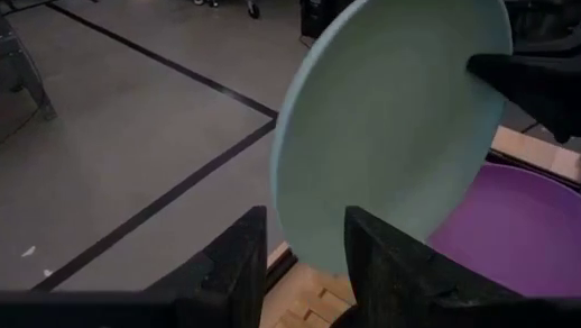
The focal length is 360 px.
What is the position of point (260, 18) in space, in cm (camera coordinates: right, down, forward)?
(-28.7, -138.8, 344.9)

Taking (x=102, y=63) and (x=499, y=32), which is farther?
(x=102, y=63)

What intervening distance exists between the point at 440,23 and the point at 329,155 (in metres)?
0.108

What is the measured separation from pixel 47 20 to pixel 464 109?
4.357 m

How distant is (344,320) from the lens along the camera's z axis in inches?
13.46

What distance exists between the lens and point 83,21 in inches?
136.54

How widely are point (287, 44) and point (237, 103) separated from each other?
0.931 meters

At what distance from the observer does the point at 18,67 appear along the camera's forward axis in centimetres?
207.9

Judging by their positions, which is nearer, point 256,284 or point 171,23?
point 256,284

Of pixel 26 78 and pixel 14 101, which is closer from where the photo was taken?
pixel 26 78

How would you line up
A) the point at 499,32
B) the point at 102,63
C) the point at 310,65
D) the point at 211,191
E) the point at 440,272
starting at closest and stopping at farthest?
the point at 440,272 → the point at 310,65 → the point at 499,32 → the point at 211,191 → the point at 102,63

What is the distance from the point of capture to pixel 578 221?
37.9 cm

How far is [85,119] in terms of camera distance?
7.587 ft

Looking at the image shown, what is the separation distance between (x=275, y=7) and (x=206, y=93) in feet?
5.374

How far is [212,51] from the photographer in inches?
117.60

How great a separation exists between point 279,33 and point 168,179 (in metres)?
1.879

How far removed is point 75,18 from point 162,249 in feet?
10.231

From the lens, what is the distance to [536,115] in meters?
0.255

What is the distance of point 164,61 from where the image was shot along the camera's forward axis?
2864mm

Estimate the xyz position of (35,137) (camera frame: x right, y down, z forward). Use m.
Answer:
(-1.580, -0.163, 2.174)

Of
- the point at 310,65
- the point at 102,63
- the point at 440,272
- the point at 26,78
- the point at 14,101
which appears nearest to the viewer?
the point at 440,272

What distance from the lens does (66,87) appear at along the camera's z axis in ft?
8.532

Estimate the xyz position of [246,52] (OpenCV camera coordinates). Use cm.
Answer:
(-36.7, -91.6, 296.4)
